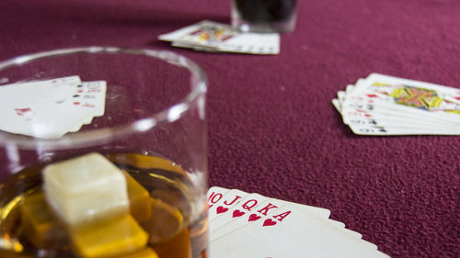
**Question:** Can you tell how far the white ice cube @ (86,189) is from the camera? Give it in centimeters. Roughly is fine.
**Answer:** ~26 centimeters.

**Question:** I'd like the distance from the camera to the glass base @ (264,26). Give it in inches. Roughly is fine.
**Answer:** ~29 inches.

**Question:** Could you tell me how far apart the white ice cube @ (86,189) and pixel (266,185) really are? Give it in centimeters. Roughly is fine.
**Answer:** ~17 centimeters.

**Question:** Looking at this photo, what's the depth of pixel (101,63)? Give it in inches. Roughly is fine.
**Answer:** ~13 inches.

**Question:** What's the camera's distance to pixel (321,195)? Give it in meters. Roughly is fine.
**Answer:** ~0.40 meters.

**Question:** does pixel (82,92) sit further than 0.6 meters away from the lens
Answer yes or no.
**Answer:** No.

